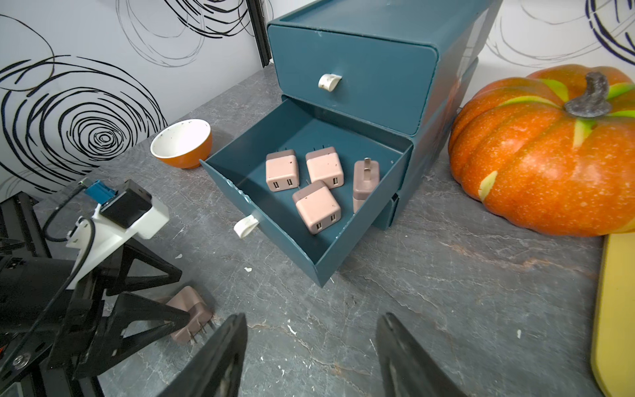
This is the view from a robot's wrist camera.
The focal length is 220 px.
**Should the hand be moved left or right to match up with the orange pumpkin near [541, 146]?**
Easy: right.

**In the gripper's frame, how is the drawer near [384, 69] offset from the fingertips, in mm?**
It's 61 mm right, 94 mm up and 153 mm forward.

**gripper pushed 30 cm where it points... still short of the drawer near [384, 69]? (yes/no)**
no

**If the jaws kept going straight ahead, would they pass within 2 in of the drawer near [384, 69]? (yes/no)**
no

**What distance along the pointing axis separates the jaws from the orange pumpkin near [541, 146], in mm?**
It's 170 mm.

